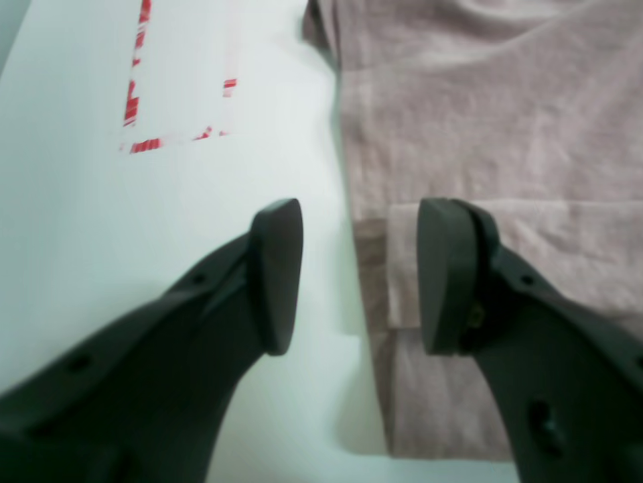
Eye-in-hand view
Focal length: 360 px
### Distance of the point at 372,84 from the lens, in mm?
Around 204 mm

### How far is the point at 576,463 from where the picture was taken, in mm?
Around 57 mm

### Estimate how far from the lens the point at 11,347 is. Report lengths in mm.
Around 237 mm

